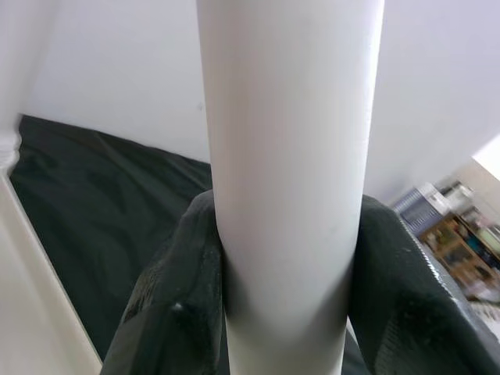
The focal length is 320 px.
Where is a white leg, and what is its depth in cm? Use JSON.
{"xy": [291, 64], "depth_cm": 5.4}
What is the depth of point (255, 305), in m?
0.068
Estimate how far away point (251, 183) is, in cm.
6.0
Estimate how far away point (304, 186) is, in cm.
5.8
